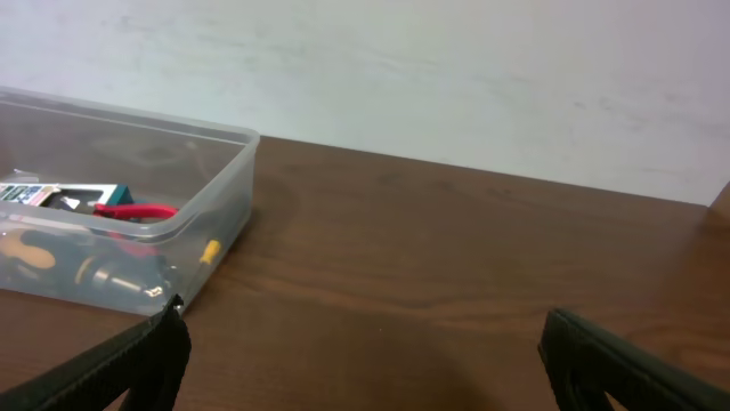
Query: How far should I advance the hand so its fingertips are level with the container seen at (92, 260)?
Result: 139 mm
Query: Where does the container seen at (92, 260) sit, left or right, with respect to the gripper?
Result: left
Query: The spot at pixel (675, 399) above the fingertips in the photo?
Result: no
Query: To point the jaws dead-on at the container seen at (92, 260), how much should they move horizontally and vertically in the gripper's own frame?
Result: left by 185 mm; down by 69 mm
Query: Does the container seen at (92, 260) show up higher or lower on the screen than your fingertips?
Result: higher
